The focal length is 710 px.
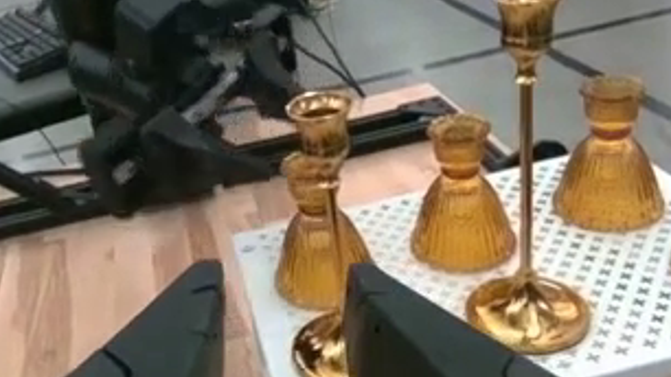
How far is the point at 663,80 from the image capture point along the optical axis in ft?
10.24

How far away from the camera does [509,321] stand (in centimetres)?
43.1

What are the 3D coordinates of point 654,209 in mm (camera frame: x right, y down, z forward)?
(210, 13, 516)

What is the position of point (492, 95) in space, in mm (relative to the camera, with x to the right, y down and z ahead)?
(655, -404, 3196)

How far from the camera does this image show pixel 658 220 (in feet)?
1.70

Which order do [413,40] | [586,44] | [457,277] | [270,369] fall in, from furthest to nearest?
1. [413,40]
2. [586,44]
3. [457,277]
4. [270,369]

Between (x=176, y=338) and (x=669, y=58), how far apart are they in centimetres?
357.3

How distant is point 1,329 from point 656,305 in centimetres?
59.2

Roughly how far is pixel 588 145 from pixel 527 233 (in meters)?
0.10

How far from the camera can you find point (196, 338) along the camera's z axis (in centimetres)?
7.7

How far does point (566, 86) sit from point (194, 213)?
260.6 centimetres

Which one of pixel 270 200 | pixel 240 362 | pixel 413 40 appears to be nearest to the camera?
pixel 240 362

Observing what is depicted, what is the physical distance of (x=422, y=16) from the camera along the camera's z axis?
13.853 ft

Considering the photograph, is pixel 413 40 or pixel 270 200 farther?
pixel 413 40

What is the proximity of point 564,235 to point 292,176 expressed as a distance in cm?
19.5

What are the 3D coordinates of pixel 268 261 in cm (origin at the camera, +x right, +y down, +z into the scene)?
(-5.1, 5.3, 51.9)

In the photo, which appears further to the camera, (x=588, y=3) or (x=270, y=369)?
(x=588, y=3)

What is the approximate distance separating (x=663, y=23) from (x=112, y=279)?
11.522ft

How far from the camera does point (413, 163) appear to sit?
0.91m

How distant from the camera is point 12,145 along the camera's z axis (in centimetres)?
111.6

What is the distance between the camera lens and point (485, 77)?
10.945 ft

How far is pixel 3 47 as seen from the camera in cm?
133.3

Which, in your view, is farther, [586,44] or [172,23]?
[586,44]
